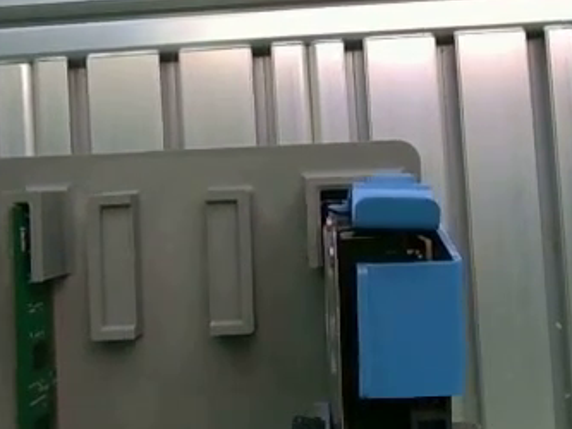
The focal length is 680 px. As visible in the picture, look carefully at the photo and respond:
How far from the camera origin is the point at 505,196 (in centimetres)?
28.7

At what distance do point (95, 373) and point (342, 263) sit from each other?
191mm

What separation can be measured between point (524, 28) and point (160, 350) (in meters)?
0.207

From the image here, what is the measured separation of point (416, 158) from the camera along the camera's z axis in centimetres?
28.3

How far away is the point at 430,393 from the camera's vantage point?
0.128 m

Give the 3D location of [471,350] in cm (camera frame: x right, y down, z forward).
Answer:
(8.0, 5.8, 29.0)

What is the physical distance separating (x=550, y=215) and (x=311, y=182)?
11.2 centimetres

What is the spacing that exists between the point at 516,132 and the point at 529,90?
0.020m

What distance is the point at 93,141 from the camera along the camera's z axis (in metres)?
0.294

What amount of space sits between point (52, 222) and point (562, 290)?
0.214m

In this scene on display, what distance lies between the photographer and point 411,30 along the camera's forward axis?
11.25 inches

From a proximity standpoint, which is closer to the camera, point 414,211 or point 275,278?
point 414,211

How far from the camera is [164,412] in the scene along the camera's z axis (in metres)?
0.291

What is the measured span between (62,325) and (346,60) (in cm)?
16.2

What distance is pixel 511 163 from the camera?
0.286 m

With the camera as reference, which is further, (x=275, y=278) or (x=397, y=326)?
(x=275, y=278)

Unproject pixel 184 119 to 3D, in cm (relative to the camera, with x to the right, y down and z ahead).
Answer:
(-4.3, -4.1, 29.2)

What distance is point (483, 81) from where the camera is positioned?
0.285m

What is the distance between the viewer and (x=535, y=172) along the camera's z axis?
0.285 meters

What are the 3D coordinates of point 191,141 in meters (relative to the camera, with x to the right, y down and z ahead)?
(-0.040, -0.031, 0.292)

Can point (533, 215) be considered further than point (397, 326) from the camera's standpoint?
Yes
